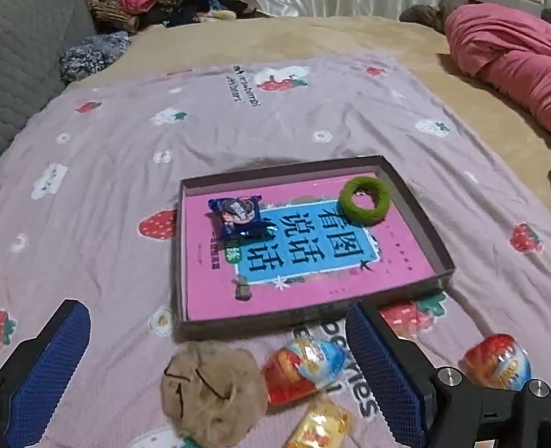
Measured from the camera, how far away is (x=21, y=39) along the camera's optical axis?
747 mm

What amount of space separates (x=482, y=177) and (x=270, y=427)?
1.620ft

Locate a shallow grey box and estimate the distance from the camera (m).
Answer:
[420, 219], 0.431 m

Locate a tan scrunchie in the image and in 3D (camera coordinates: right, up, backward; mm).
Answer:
(213,395), at (-46, -139, -256)

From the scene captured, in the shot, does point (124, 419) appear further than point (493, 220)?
No

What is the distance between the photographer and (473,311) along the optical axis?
34.1 cm

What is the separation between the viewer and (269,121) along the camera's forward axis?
2.071 feet

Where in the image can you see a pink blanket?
(526, 69)

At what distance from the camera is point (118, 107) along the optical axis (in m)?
0.70

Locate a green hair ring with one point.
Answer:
(365, 198)

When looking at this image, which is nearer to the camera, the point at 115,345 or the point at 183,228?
the point at 115,345

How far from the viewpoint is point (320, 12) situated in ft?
7.54

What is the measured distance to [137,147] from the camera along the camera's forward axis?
57.5cm

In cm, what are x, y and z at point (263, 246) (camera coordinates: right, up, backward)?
(-1.4, -2.7, -42.5)

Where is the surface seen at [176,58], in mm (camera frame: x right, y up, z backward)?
(-309, 536, -1008)

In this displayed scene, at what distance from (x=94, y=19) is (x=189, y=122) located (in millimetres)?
1267

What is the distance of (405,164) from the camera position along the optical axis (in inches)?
21.13

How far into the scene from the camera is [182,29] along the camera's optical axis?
53.21 inches

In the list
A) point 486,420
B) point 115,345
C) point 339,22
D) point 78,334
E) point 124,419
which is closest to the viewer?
point 486,420

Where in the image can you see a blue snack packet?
[238, 216]

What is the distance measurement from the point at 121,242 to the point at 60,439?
0.26 meters

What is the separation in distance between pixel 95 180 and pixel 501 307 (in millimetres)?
610

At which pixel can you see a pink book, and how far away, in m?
[300, 279], 0.390 m
